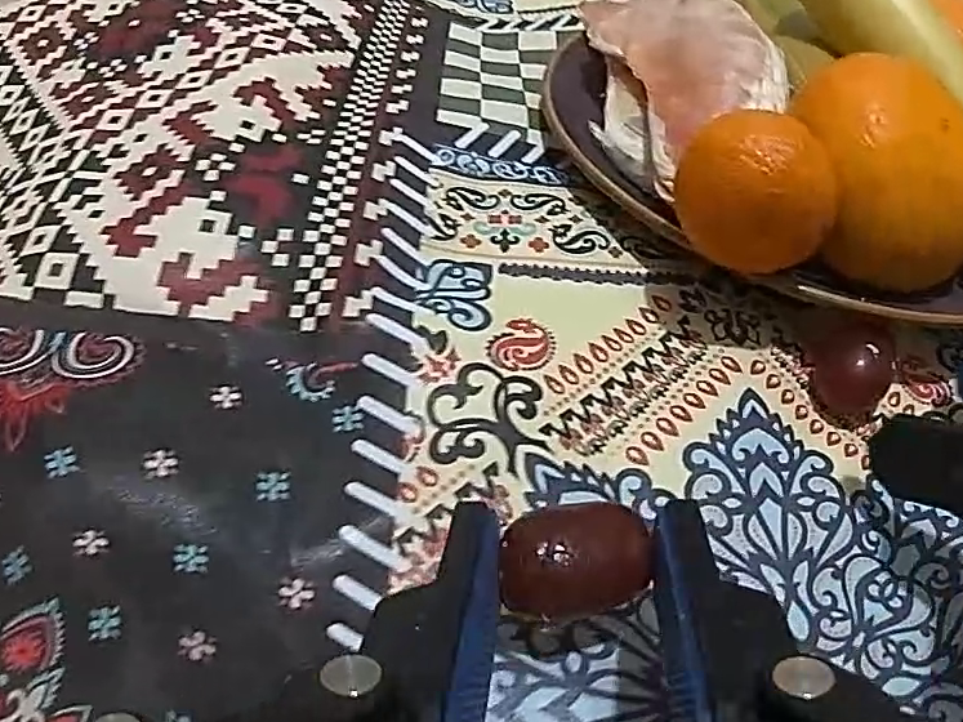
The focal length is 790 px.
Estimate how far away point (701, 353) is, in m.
0.190
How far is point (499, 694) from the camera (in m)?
0.124
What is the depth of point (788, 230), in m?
0.167
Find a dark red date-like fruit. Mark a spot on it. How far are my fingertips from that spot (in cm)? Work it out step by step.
Where the fingertips would meet: pixel (580, 533), depth ≈ 13.1 cm
Dark red date-like fruit: pixel (576, 557), depth ≈ 12.0 cm
Forward = object depth - fingertip depth = 12.0 - 13.1 = -1.1 cm
Right of the fingertips ≈ -0.1 cm
Down from the fingertips ≈ 0.1 cm
Straight-line distance = √(forward² + right² + down²) = √((-1.1)² + (-0.1)² + 0.1²) = 1.1 cm
